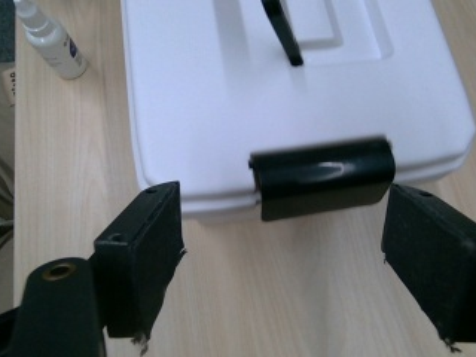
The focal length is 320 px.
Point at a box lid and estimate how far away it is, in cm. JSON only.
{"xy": [286, 82], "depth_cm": 16.8}
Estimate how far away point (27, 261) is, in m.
0.275
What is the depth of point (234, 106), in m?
0.163
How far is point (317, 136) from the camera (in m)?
0.162
